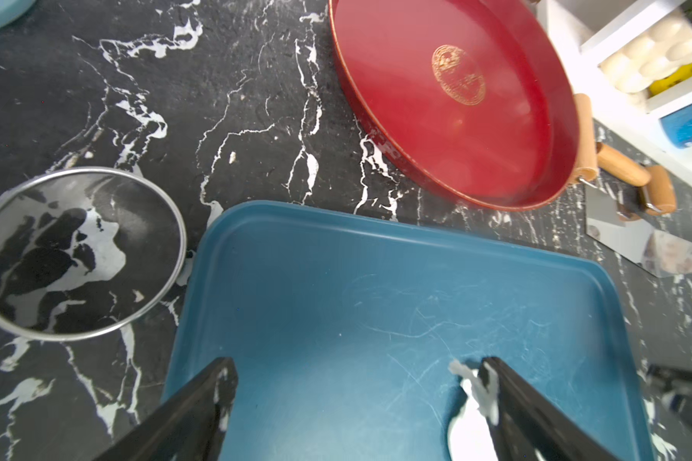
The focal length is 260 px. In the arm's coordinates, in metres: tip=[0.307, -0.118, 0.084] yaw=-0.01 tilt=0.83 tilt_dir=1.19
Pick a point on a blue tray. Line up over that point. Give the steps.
Blue tray: at (342, 304)
Where the gripper would land: (316, 344)
Offset right in the picture ≈ 0.017 m
Offset up in the picture ≈ 0.023 m
Picture right, in the arm's axes = (cos(yaw), sin(yaw)) = (cos(-0.01), sin(-0.01)) = (1.000, -0.010)
Picture up, in the arm's axes = (-sin(yaw), cos(yaw)) = (0.010, 1.000)
Move = offset right * picture right + offset up * picture up = 0.017 * (1.000, -0.010) + 0.023 * (0.010, 1.000) = (0.017, 0.023) m
Goal = tip + move = (0.307, -0.118) + (0.017, 0.023) = (0.324, -0.095) m
Length of the move = sqrt(0.017^2 + 0.023^2) = 0.029 m
Lined up before the move (within 0.02 m)? 0.029 >= 0.02, so no
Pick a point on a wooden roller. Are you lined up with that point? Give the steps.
Wooden roller: at (586, 165)
Where the gripper would land: (316, 344)
Offset right in the picture ≈ 0.281 m
Offset up in the picture ≈ 0.157 m
Picture right, in the arm's axes = (cos(yaw), sin(yaw)) = (cos(-0.01), sin(-0.01)) = (1.000, -0.010)
Picture up, in the arm's axes = (-sin(yaw), cos(yaw)) = (0.010, 1.000)
Move = offset right * picture right + offset up * picture up = 0.281 * (1.000, -0.010) + 0.157 * (0.010, 1.000) = (0.283, 0.154) m
Goal = tip + move = (0.307, -0.118) + (0.283, 0.154) = (0.590, 0.036) m
Length of the move = sqrt(0.283^2 + 0.154^2) = 0.322 m
Lined up (within 0.02 m)? 0.322 >= 0.02, so no
